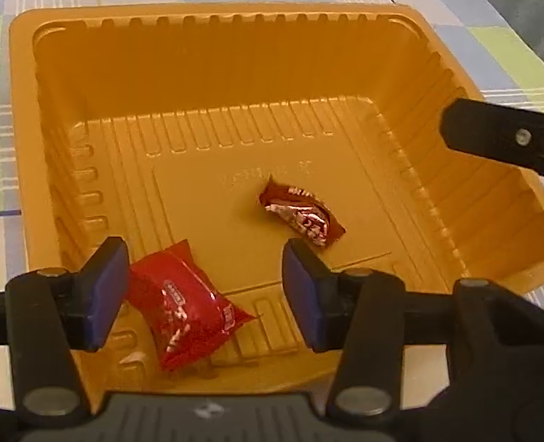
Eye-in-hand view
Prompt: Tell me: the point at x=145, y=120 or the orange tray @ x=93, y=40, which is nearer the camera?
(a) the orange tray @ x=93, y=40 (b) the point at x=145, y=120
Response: (a)

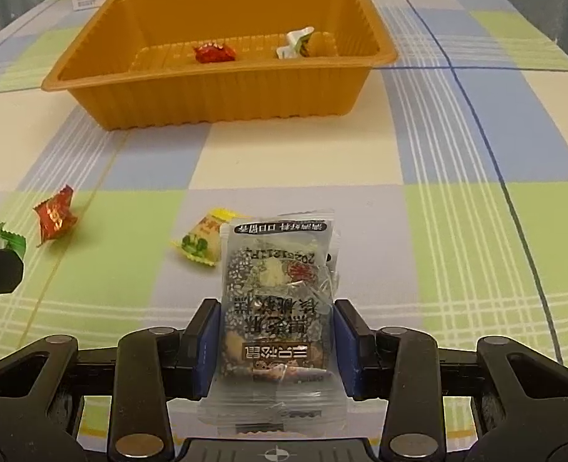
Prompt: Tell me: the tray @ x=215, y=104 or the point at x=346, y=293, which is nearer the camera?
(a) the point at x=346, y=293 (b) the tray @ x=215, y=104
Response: (a)

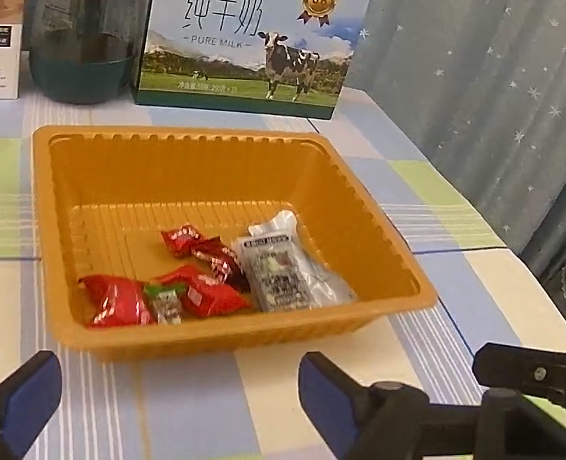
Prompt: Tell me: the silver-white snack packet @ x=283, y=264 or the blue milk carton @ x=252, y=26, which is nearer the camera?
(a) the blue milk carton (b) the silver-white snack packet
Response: (b)

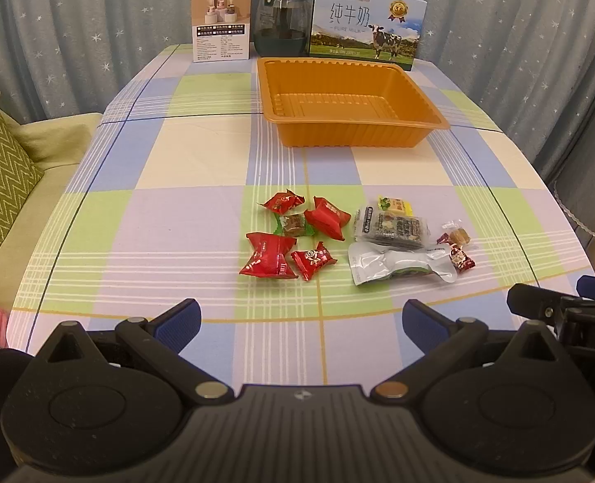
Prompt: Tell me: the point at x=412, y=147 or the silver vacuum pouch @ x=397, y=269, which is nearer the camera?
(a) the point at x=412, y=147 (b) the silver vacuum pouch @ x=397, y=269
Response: (b)

